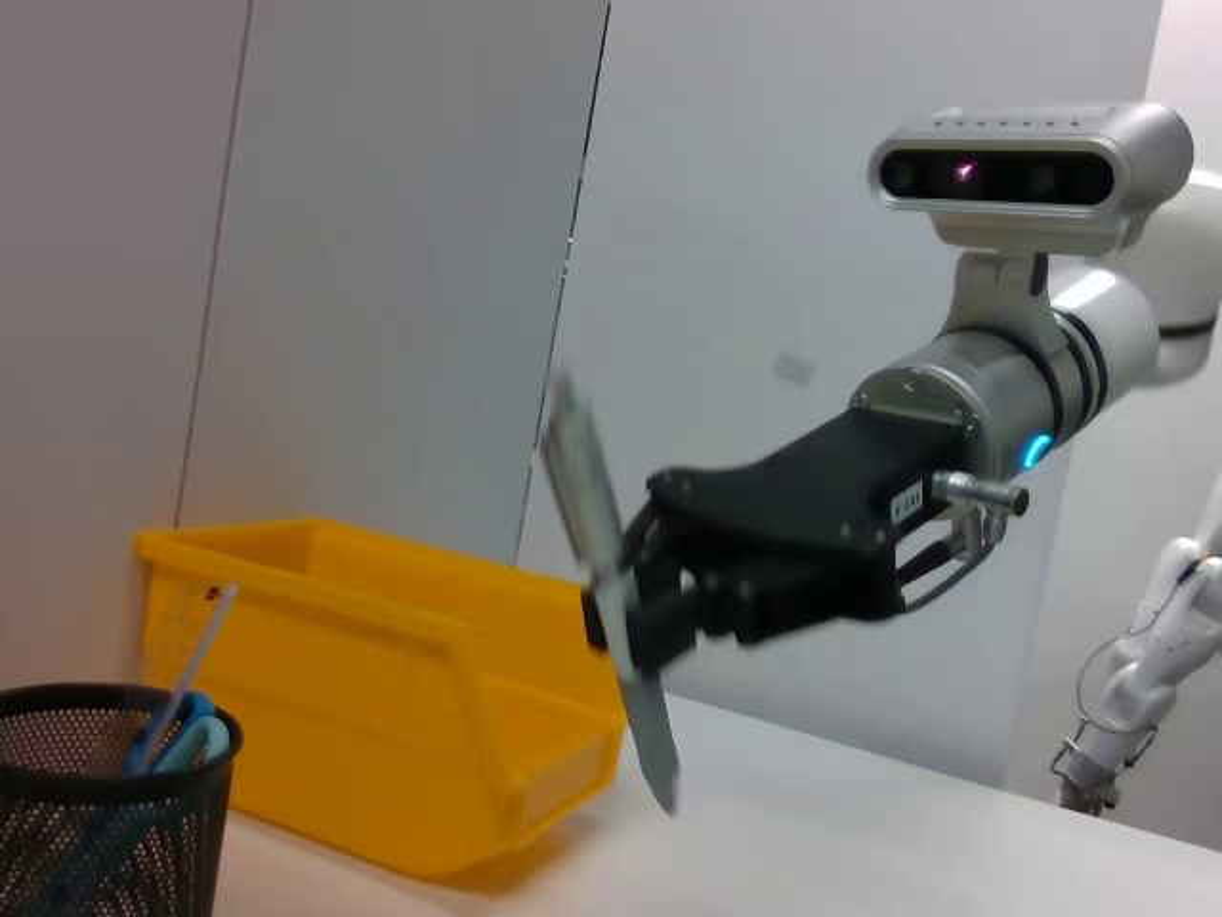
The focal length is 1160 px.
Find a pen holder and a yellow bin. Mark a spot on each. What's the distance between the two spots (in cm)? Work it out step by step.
Pen holder: at (100, 841), depth ≈ 31.9 cm
Yellow bin: at (417, 692), depth ≈ 49.8 cm
Gap in the image plane ≈ 5.8 cm
Depth gap = 49.8 - 31.9 = 17.9 cm
Straight-line distance = sqrt(gap in the image plane^2 + depth gap^2) = sqrt(5.8^2 + 17.9^2) = 18.8 cm
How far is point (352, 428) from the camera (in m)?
0.703
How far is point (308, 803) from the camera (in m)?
0.529
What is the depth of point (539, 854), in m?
0.562
